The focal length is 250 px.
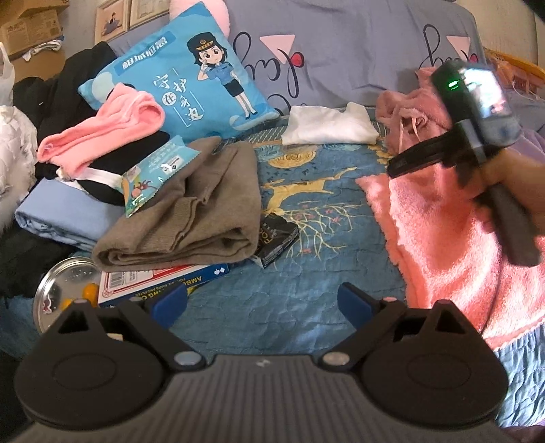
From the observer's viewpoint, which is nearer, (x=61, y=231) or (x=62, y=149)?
(x=61, y=231)

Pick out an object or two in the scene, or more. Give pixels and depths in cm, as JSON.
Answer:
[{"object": "salmon-pink towel", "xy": [453, 245], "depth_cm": 22.3}, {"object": "blue patterned bedspread", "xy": [307, 204], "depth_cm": 35.5}, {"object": "folded brown garment", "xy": [191, 211], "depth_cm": 31.6}]

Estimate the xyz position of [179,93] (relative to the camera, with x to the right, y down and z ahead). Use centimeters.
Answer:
(-19.2, -30.1, 51.0)

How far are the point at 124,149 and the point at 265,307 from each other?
391mm

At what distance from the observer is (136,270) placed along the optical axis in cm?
28.4

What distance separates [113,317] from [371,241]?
0.275 meters

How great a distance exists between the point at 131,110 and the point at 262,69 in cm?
39.2

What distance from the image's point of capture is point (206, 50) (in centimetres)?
50.9

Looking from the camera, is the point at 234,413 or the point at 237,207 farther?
the point at 237,207

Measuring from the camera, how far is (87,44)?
714 millimetres

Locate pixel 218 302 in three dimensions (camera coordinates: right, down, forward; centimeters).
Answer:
(-4.7, 8.7, 26.4)

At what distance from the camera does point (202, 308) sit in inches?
10.35

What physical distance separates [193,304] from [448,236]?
30.6 centimetres

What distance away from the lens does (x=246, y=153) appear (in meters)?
0.478

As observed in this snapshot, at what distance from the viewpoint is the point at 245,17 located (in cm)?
56.5

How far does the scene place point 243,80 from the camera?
582 millimetres

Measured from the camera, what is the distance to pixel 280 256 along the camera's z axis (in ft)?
0.958

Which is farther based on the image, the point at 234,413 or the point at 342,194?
the point at 342,194
